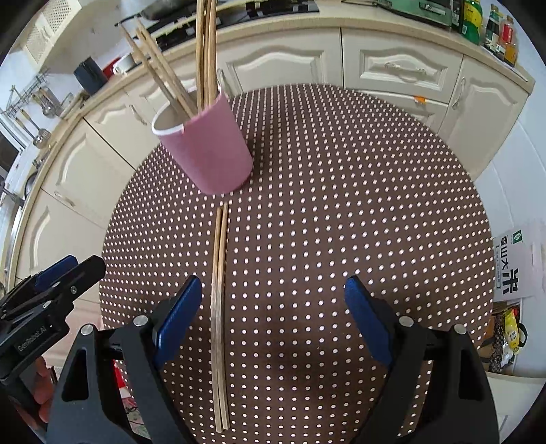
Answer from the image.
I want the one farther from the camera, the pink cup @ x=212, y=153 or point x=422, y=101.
point x=422, y=101
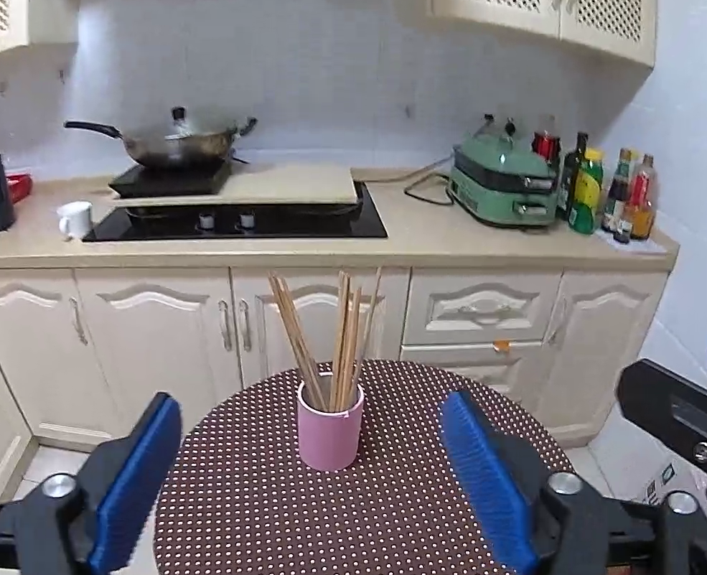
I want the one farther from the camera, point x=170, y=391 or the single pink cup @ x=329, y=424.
point x=170, y=391
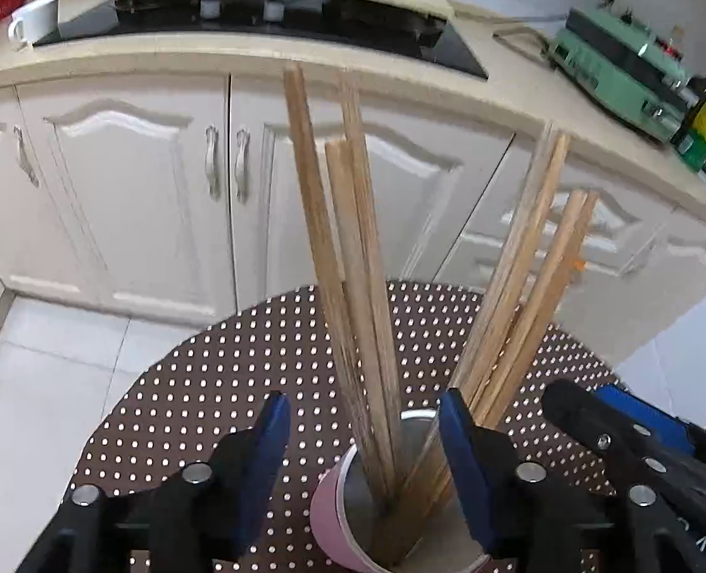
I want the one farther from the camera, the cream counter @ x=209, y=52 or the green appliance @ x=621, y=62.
green appliance
